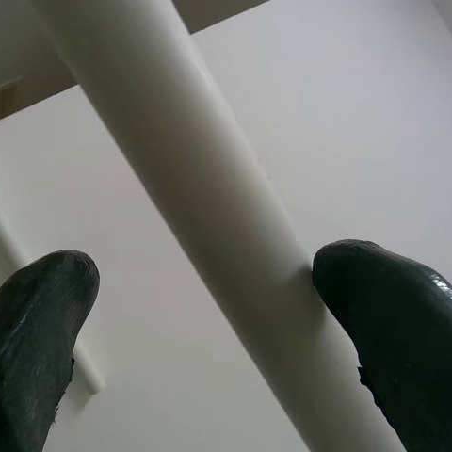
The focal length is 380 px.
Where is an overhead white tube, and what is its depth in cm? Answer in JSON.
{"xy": [132, 56], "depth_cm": 7.5}
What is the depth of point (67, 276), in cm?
8.2
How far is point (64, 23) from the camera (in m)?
0.075
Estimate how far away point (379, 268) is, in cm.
7.6
